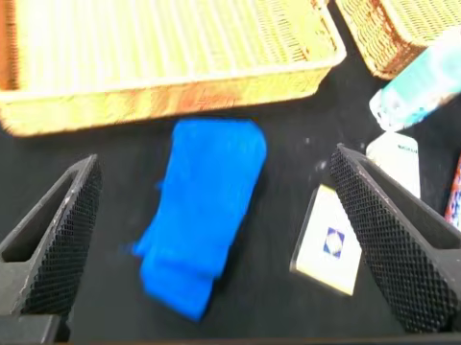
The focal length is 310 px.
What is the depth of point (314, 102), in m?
0.408
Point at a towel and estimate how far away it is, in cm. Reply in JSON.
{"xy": [202, 216], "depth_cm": 28.2}
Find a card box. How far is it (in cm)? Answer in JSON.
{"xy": [330, 251], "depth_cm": 31.2}
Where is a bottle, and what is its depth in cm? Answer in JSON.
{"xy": [437, 71], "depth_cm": 32.7}
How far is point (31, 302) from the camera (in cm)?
6.9
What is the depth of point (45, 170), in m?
0.331
